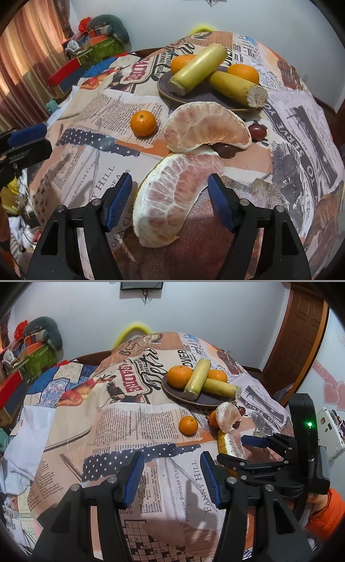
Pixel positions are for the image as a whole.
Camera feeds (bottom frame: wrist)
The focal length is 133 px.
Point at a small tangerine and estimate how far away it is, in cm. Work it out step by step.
Location: (188, 425)
Edges: (188, 415), (188, 436)
Size in pixels = 436 - 415 = 21 px
Actual size ≈ 3.6 cm
Distance from the camera = focal length × actual size / size in pixels = 133 × 3.6 / 21 = 22.8 cm
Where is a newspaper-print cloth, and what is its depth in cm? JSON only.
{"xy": [129, 433], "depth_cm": 21.0}
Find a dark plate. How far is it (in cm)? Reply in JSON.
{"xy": [207, 400], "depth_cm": 30.3}
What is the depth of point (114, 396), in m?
0.26
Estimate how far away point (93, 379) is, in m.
0.31
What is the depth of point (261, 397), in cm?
39.1
